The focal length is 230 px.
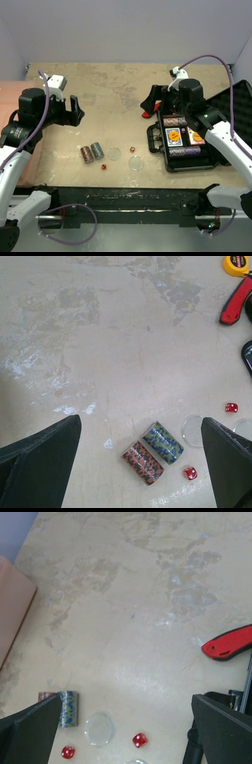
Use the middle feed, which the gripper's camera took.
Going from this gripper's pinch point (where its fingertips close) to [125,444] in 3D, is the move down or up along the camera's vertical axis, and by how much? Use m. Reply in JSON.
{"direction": "down", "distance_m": 0.085}

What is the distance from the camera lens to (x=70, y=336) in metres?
0.439

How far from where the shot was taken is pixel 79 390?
41.9cm

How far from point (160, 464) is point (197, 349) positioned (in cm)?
23.6

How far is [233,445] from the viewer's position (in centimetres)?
8.8

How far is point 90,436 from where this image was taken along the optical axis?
15.89 inches

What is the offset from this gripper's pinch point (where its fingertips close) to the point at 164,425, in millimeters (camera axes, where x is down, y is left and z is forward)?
(56, -63, 268)

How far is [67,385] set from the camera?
1.375 ft

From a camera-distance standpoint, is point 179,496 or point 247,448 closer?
point 247,448

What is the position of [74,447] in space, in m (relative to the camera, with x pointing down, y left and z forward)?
(0.039, 0.030, 0.139)

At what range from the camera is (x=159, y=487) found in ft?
1.290

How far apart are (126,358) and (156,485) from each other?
0.775 ft

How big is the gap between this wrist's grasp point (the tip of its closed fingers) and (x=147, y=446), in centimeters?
27.4

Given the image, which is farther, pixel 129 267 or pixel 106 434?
pixel 129 267

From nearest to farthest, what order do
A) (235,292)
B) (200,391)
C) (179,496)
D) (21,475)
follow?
(21,475)
(179,496)
(200,391)
(235,292)

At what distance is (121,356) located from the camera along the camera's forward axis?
0.438 m

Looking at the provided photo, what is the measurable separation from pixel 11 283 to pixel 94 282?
15.4cm

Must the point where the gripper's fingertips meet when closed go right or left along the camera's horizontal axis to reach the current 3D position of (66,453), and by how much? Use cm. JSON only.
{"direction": "left", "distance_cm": 4.2}

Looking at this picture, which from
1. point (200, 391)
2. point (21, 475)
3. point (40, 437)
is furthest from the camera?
point (200, 391)

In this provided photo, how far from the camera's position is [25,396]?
1.345 ft

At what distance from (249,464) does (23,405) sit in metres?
0.398

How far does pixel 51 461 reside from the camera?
10.7 centimetres

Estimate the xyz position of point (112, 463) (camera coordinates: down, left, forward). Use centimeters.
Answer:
(14.2, 2.2, 39.6)

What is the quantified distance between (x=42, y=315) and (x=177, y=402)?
0.302 metres

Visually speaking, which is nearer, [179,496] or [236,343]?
[179,496]

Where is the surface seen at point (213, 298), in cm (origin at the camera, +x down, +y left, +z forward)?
(-18.4, -19.4, 48.1)

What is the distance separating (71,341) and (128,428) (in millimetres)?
194
